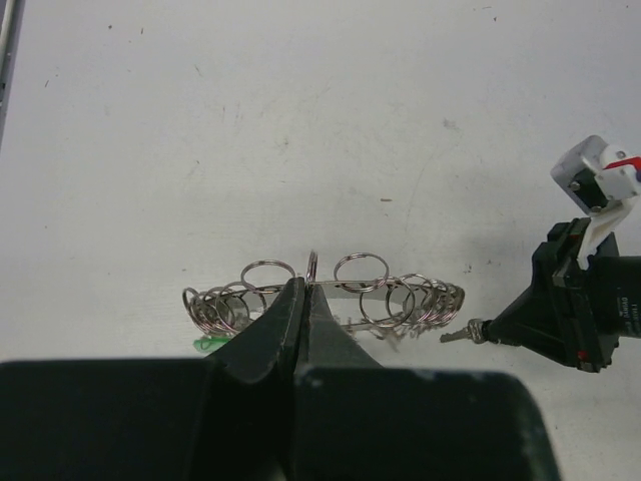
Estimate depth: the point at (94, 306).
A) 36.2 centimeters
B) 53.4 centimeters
A) 36.2 centimeters
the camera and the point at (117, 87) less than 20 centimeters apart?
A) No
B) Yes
A) No
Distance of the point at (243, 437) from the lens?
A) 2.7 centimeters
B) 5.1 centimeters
B) 5.1 centimeters
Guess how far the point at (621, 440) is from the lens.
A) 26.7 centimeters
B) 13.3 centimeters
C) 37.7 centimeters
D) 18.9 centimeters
C) 37.7 centimeters
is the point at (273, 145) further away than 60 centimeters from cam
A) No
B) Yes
A) No
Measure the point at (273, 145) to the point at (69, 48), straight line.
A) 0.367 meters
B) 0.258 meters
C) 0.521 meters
B) 0.258 meters
